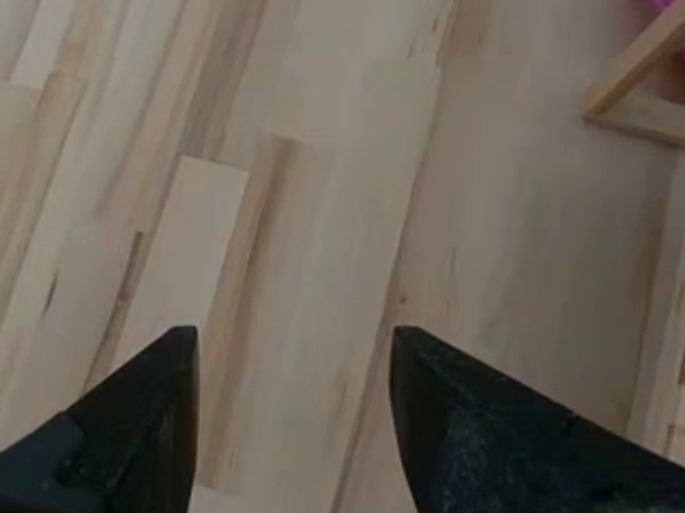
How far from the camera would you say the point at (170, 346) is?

approximately 3.8 inches

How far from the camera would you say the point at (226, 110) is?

approximately 16.1 inches

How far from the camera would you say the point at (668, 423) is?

approximately 8.9 inches

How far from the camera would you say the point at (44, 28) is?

approximately 16.2 inches

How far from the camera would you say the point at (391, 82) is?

approximately 16.5 inches

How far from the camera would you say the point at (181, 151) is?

approximately 15.8 inches

